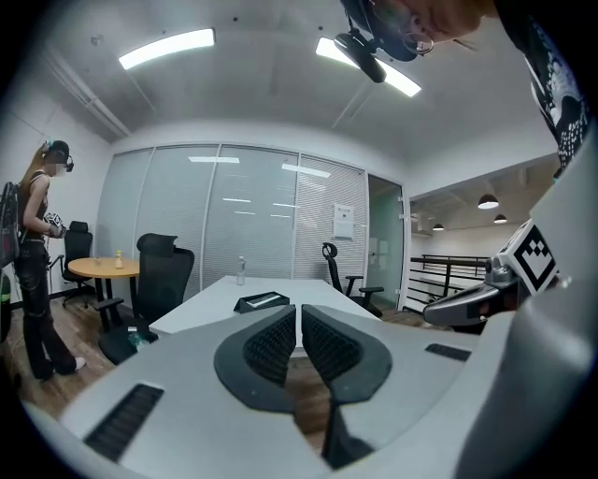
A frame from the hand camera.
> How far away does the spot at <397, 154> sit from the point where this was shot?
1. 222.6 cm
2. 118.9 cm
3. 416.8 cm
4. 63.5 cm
1.
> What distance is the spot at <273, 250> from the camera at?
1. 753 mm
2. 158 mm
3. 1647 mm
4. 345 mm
3.
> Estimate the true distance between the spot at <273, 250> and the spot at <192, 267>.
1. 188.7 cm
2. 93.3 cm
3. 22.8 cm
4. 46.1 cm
2.
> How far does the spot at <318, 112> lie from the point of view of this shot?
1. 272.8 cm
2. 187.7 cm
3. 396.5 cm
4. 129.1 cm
2.
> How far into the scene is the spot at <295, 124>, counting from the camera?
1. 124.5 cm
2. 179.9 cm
2.
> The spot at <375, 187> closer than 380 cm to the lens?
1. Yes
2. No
1.
